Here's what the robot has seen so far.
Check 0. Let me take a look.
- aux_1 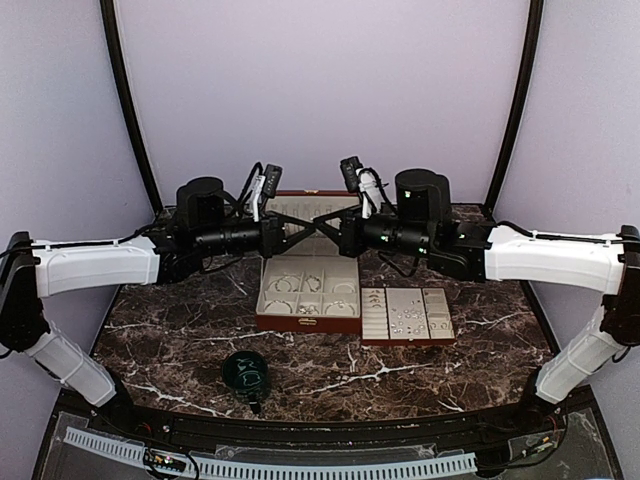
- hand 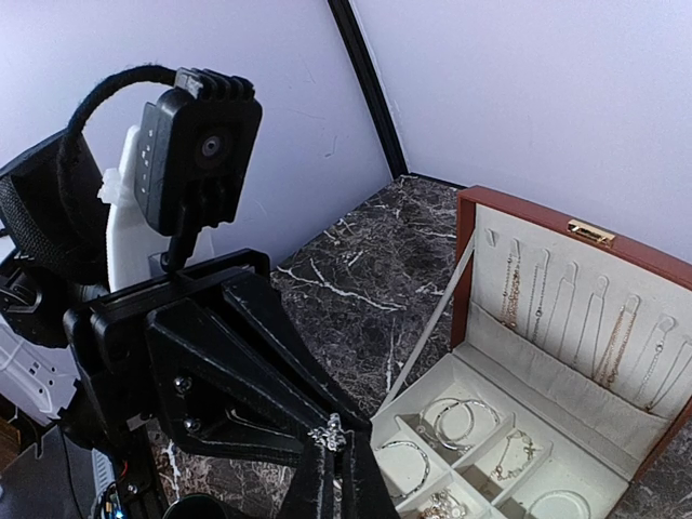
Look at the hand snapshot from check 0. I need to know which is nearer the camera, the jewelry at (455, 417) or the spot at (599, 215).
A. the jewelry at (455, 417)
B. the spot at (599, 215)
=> A
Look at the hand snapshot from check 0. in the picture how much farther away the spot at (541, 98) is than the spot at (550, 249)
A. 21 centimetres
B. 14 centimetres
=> A
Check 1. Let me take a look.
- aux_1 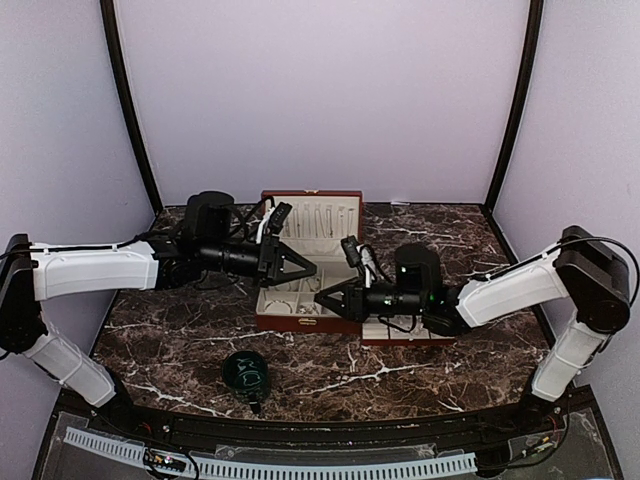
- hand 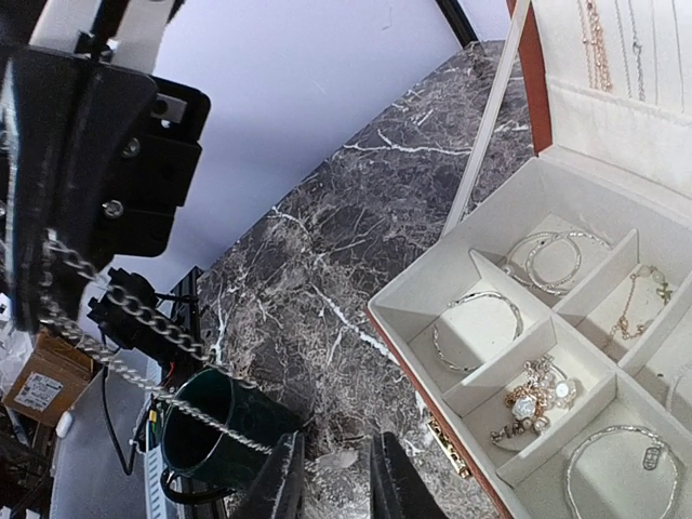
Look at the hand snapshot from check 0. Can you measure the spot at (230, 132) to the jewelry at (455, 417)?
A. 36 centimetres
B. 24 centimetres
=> A
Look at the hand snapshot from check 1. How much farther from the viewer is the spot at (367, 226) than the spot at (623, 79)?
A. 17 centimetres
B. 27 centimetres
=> B
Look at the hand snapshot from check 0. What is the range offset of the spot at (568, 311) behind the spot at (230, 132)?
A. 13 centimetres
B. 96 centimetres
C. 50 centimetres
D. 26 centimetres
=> A
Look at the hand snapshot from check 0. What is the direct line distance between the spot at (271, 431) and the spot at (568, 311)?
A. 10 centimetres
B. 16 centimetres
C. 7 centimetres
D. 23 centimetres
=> D
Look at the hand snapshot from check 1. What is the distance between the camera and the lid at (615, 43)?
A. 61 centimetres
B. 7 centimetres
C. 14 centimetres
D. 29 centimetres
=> C
